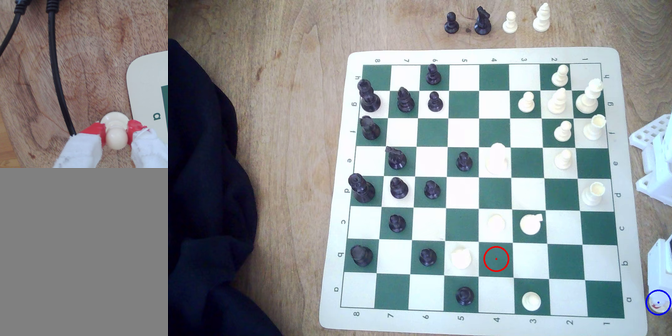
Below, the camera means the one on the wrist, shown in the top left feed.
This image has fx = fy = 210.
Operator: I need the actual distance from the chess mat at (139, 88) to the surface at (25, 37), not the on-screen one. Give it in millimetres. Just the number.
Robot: 83
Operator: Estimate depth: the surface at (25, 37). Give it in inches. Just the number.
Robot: 5
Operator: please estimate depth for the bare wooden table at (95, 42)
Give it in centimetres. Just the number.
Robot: 13
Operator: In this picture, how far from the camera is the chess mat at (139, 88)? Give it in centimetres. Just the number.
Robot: 13
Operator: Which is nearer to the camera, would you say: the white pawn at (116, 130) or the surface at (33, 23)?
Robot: white pawn at (116, 130)
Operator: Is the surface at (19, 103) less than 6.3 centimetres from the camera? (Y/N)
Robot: N
